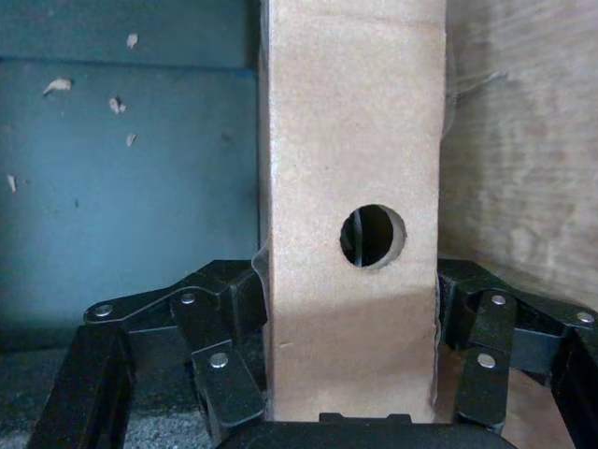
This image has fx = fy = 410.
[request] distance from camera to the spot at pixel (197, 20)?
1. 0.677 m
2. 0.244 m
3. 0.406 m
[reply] 2
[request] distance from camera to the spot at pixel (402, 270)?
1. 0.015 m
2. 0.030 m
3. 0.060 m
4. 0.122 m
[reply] 4
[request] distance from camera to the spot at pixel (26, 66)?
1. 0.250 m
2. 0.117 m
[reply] 1
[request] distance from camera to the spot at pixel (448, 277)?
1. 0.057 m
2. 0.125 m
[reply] 2
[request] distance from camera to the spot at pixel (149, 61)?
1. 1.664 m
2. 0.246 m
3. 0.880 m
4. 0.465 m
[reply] 2
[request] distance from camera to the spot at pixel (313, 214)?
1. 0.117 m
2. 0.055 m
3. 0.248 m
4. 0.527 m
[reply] 1
